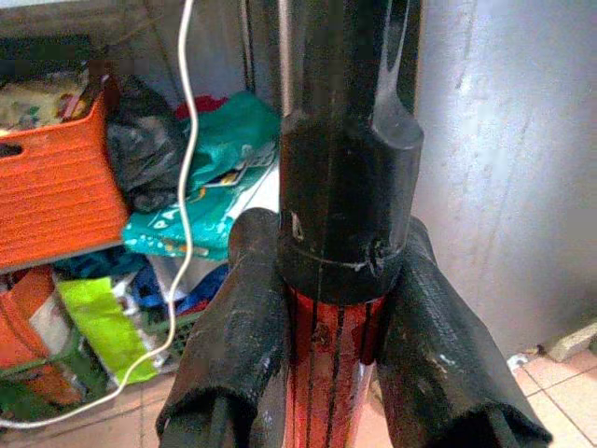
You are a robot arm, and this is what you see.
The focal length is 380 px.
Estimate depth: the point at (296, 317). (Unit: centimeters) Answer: It's roughly 7.3 cm from the lens.
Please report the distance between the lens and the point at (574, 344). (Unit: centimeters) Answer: Somewhere near 84.7 cm.
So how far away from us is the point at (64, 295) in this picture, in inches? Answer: It's roughly 28.0 in from the lens.
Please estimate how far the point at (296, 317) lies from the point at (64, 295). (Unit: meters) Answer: About 0.782 m apart.
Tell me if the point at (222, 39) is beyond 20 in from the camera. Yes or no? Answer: yes
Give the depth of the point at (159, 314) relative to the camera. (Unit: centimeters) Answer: 79.7 cm.
